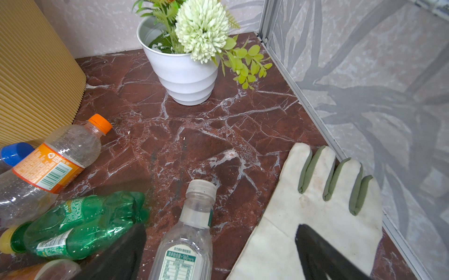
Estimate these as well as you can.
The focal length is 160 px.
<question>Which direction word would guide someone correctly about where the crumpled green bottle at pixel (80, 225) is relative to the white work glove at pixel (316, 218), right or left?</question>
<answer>Left</answer>
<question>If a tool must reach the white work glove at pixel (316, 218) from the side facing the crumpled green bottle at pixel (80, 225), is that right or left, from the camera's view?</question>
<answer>Left</answer>
